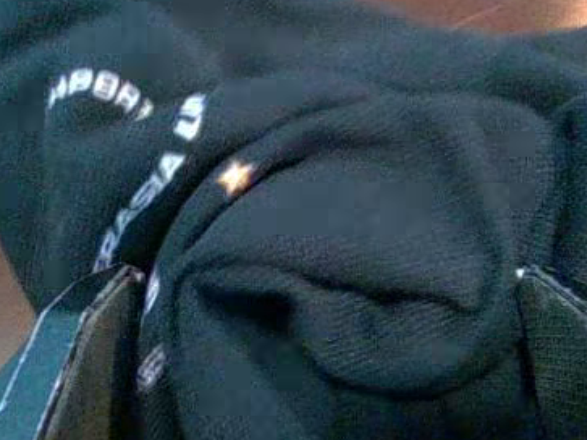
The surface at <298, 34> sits 148 millimeters from the camera.
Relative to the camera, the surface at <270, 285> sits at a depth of 96 millimeters.
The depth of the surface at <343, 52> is 133 millimeters.
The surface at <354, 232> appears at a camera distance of 99 millimeters.
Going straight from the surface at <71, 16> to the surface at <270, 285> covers 79 millimeters.
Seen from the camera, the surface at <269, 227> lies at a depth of 98 millimeters.
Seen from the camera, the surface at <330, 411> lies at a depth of 96 millimeters.
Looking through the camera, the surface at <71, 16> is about 136 millimeters away.
